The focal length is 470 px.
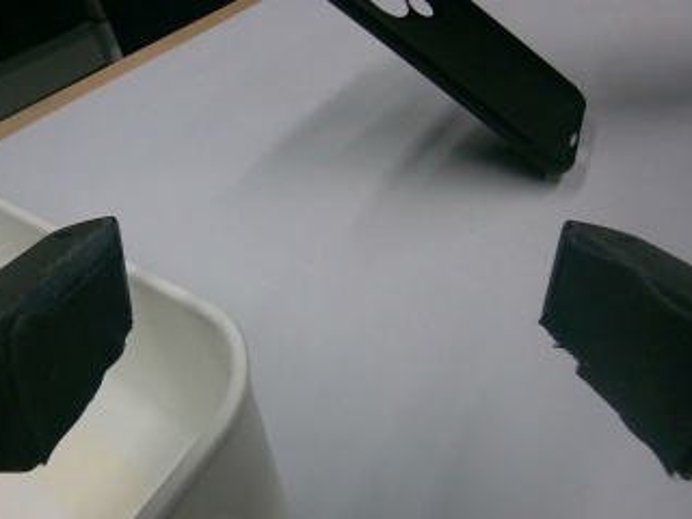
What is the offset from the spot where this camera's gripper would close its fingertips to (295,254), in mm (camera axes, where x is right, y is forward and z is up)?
(-27, 135, 5)

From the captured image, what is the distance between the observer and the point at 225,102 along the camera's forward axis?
15.27 inches

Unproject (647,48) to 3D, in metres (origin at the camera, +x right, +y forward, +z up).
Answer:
(0.232, 0.384, 0.164)

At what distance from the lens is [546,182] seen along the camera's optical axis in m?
0.273

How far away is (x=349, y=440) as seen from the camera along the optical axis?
0.173 meters

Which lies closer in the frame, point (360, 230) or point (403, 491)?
point (403, 491)

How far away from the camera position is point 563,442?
0.168m

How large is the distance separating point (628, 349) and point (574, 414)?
0.111 m

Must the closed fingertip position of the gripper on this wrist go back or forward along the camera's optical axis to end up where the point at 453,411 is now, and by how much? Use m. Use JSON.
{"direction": "forward", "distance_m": 0.066}

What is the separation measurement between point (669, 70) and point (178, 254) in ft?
1.196

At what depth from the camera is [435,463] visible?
16.5cm

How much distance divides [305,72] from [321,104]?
0.069m

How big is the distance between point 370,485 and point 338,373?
0.152 feet

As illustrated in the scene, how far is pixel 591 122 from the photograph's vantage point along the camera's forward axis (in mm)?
316

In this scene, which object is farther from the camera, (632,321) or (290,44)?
(290,44)

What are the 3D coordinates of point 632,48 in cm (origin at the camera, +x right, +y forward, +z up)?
(22.3, 38.6, 16.5)

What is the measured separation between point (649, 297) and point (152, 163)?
323mm

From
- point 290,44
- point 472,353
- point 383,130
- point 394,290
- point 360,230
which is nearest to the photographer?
point 472,353

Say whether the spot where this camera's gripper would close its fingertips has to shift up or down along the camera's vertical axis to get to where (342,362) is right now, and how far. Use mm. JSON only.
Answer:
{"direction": "down", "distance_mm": 41}

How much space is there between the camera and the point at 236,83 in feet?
1.362

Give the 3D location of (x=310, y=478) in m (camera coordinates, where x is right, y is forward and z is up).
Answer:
(-0.013, 0.164, -0.077)

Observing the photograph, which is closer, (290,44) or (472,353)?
(472,353)

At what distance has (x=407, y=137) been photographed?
1.053 ft

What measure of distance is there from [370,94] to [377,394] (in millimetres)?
263

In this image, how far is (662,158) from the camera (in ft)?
0.919

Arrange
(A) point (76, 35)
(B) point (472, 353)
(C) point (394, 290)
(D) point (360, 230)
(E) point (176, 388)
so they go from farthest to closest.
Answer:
1. (A) point (76, 35)
2. (D) point (360, 230)
3. (C) point (394, 290)
4. (B) point (472, 353)
5. (E) point (176, 388)

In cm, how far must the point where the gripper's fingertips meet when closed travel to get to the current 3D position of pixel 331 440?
8.9
